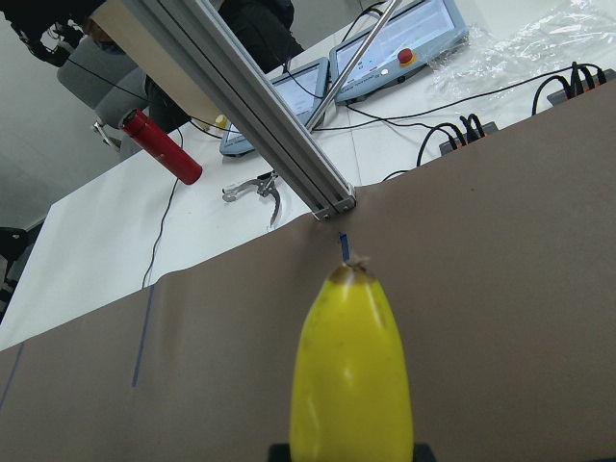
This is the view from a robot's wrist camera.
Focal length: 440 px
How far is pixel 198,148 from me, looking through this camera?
Approximately 125.0 cm.
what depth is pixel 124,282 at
Approximately 108.2 cm.
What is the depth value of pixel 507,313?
Approximately 46.3 cm.
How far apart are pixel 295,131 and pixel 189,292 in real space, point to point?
Approximately 37.1 cm.
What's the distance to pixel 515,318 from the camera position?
Approximately 45.6 cm.
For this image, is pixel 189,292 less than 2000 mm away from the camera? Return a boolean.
True
